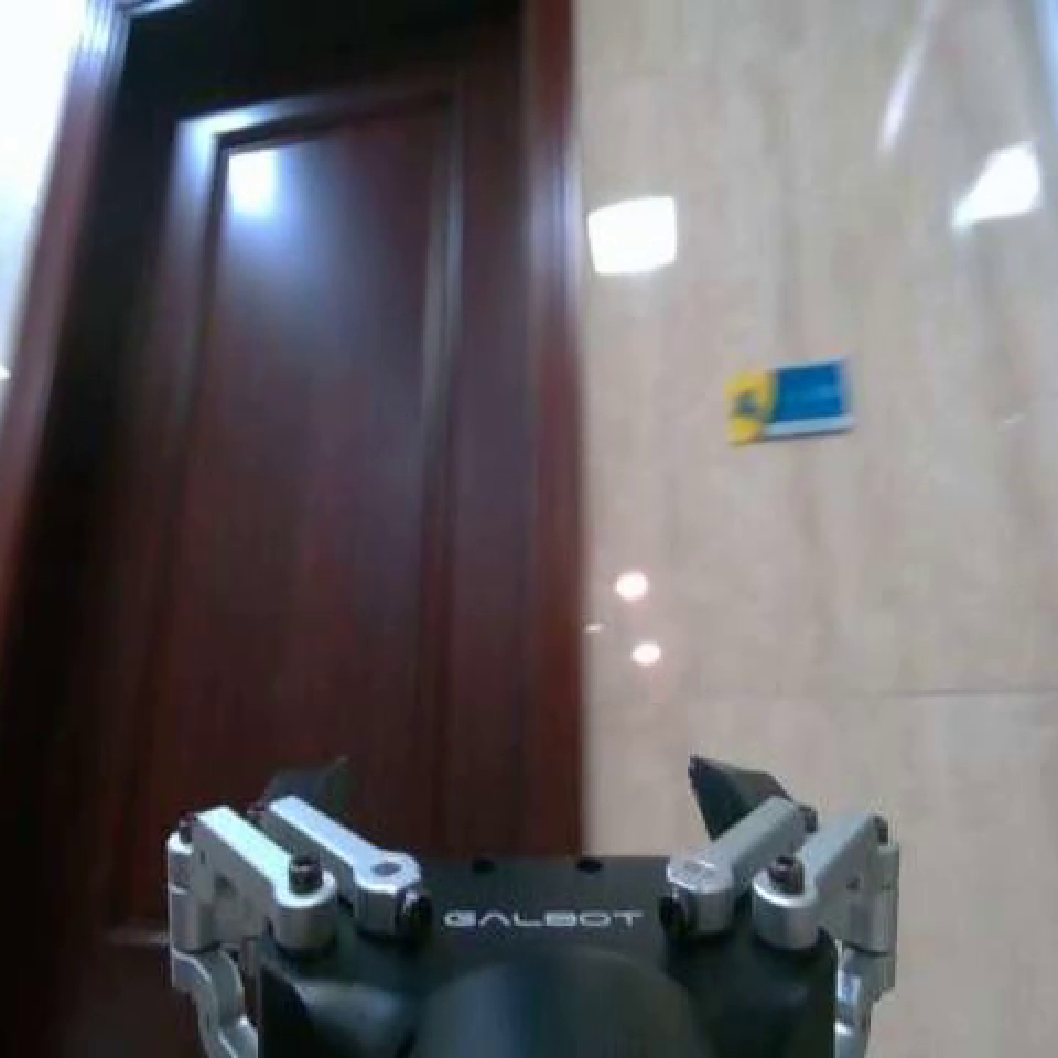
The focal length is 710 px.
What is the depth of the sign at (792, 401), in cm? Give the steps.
Actual span ≈ 12.4 cm
Endpoints: (729, 410), (847, 395)
Span in pixels = √((847 − 729)² + (410 − 395)²) = 119 px
Depth = focal length × actual span ÷ span in pixels = 710 × 12.4 ÷ 119 = 74.0 cm
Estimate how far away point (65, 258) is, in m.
1.055
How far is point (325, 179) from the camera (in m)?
1.132
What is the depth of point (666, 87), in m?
0.914
